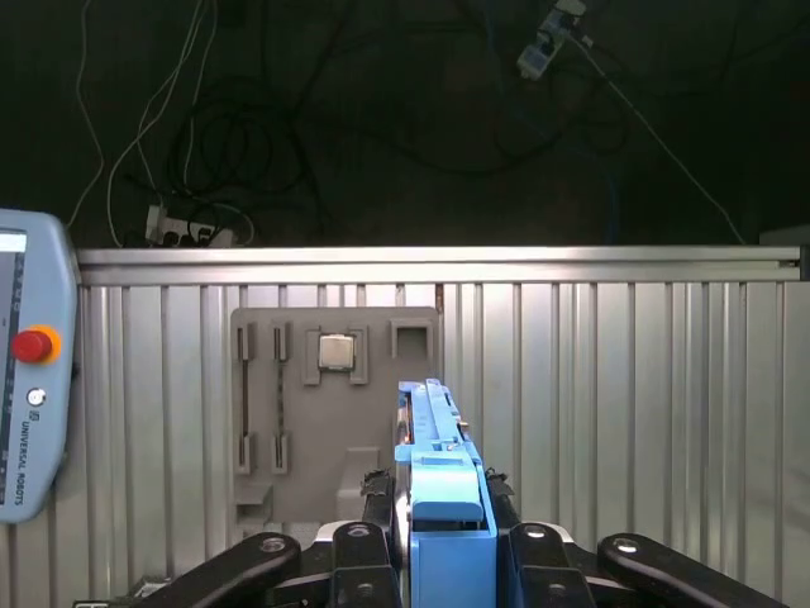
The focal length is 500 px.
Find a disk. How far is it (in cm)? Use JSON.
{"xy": [433, 437], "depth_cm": 16.3}
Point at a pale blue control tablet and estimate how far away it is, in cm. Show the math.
Position in the image: (25, 405)
Opposite edges: (39, 213), (39, 511)
Size in the image = 511 − 213 = 298 px
Real size ≈ 28.3 cm
Depth = focal length × real size / size in the image = 500 × 28.3 / 298 = 47.5 cm
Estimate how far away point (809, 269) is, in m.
0.517
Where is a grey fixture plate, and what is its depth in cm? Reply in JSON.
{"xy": [285, 419], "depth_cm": 50.0}
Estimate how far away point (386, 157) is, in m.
1.322
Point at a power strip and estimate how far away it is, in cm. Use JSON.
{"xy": [191, 227], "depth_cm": 129.9}
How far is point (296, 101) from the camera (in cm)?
131.3
